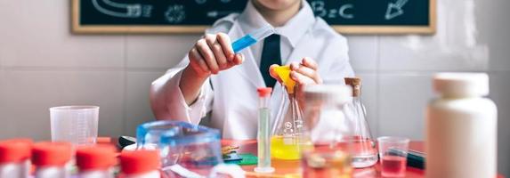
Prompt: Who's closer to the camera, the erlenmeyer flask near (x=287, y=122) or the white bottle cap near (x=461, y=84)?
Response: The white bottle cap.

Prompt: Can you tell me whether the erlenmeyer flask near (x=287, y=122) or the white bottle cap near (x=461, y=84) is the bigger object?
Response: The erlenmeyer flask.

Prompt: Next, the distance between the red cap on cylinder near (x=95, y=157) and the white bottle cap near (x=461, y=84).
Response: 38.5 cm.

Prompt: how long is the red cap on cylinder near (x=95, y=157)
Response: 3.9 cm.

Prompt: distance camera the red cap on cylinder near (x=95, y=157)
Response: 79.3 cm.

